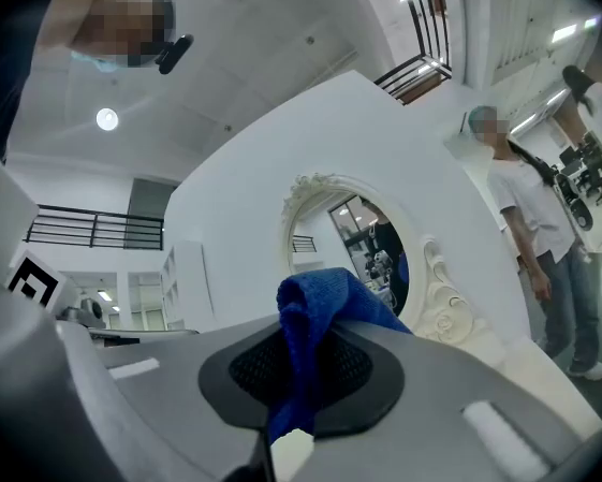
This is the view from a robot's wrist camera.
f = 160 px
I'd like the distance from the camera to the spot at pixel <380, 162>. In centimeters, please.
50.1

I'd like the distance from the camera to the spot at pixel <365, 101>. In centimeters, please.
53.9

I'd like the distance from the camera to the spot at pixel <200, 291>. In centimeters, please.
123.1

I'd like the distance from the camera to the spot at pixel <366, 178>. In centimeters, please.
52.6

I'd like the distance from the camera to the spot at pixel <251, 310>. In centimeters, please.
92.4

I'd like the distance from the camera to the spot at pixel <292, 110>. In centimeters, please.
80.4

